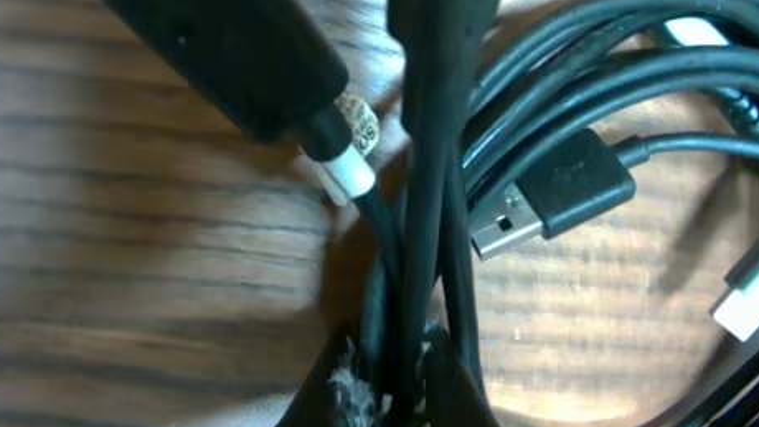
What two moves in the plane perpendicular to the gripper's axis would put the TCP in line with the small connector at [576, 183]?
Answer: right: 3.3 cm, up: 2.5 cm
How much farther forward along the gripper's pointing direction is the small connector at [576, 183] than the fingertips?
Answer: about 1.6 cm
